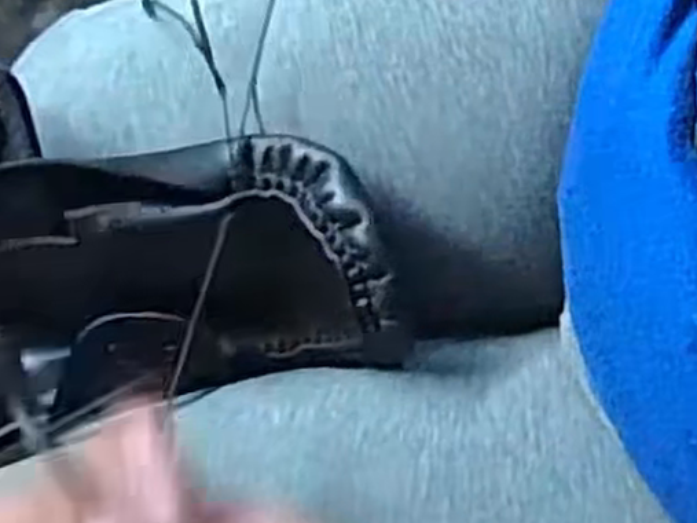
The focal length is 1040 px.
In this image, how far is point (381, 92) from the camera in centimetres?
31.6

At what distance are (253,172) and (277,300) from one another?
0.052m

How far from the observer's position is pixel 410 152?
1.048 feet

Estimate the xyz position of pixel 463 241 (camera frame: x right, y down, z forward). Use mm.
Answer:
(37, -7, 328)

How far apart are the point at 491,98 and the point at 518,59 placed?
0.047 feet

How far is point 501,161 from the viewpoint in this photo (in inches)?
12.51

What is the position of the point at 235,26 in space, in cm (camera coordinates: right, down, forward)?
(-3.5, -7.5, 33.2)

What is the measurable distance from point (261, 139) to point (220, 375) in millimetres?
89

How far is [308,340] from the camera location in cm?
34.6

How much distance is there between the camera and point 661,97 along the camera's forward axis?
0.258 meters

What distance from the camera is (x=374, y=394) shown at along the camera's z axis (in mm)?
330

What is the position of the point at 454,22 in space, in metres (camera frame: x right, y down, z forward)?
(0.033, -0.073, 0.312)

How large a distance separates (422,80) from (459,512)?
0.127 metres

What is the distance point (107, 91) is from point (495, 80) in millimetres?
122

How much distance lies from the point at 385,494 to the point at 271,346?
0.073 meters

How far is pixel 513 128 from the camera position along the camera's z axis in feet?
1.031

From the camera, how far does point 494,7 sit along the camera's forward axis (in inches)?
12.25

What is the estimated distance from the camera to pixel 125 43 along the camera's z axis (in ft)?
1.128
